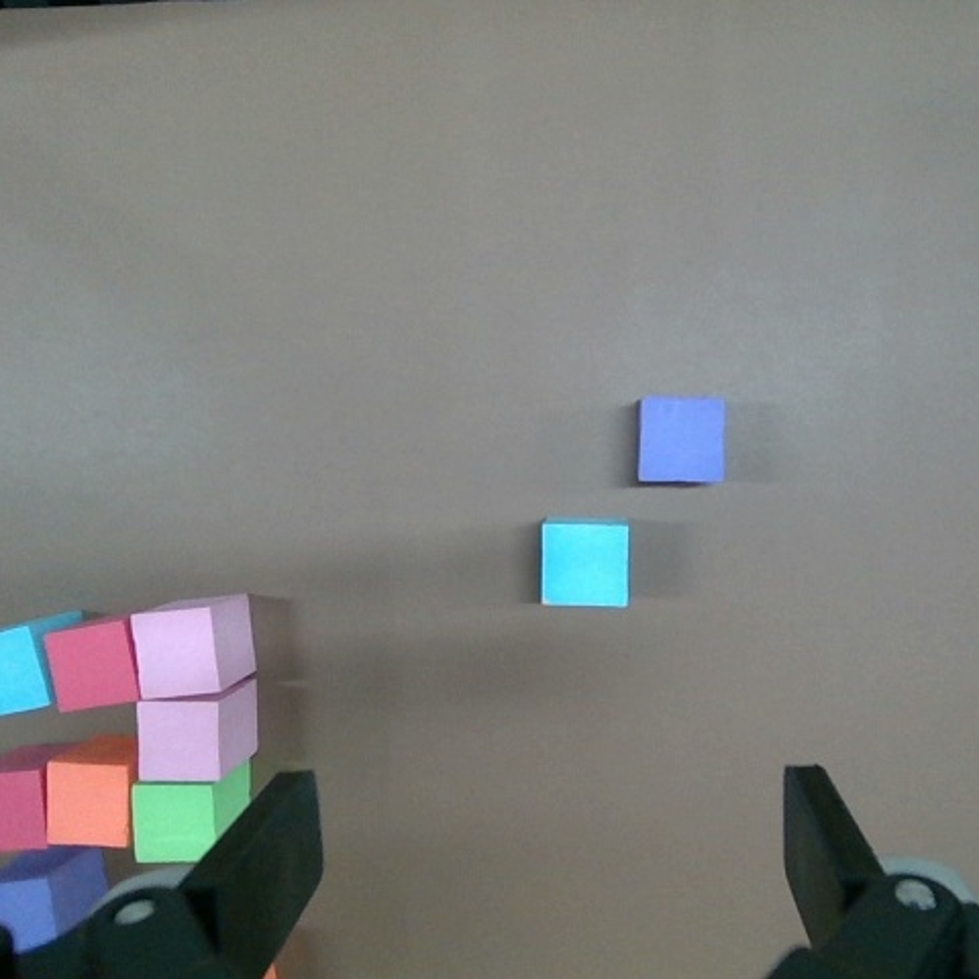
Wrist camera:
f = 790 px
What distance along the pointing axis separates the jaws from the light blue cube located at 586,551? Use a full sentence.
Counting only the direction the gripper points, the light blue cube located at 586,551 is ahead of the jaw tips by 395 mm.
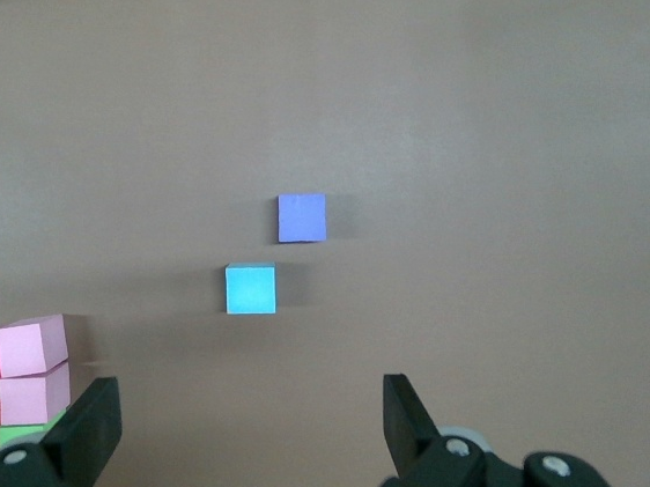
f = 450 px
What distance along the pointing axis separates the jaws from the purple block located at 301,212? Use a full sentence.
Counting only the direction the gripper points, the purple block located at 301,212 is ahead of the jaw tips by 402 mm.
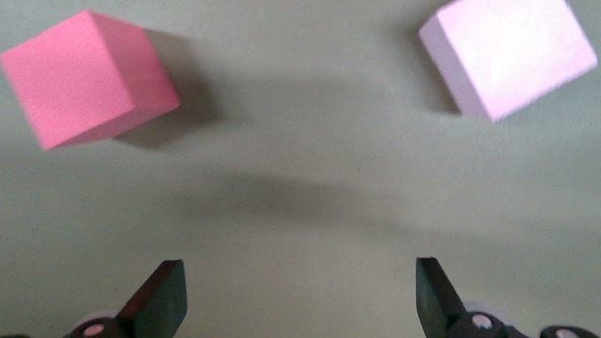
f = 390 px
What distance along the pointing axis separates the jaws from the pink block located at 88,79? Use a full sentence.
Counting only the direction the gripper points, the pink block located at 88,79 is ahead of the jaw tips by 69 mm.
